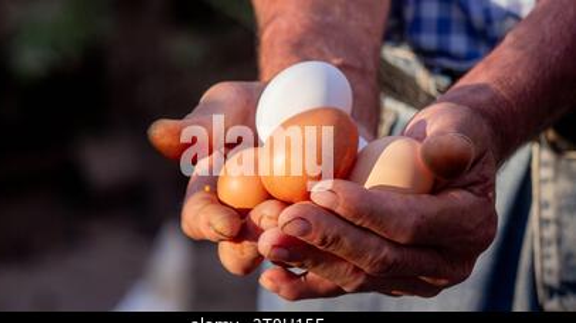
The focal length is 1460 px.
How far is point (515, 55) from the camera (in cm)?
75.7
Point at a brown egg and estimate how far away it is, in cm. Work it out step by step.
Position in the image: (308, 152)
Edges: (264, 186), (352, 121)
Span in pixels = sqrt((352 - 264)^2 + (186 - 121)^2) = 109 px
Real span: about 5.3 cm
Distance from the camera = focal length * real span / span in pixels = 1460 * 5.3 / 109 = 71.0 cm
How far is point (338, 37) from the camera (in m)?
0.846
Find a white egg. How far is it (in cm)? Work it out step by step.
Position in the image: (301, 94)
Edges: (257, 112), (345, 77)
Span in pixels = sqrt((345 - 257)^2 + (112 - 77)^2) = 95 px
Real span: about 4.9 cm
Distance from the camera = focal length * real span / span in pixels = 1460 * 4.9 / 95 = 75.3 cm
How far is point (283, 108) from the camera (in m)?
0.752
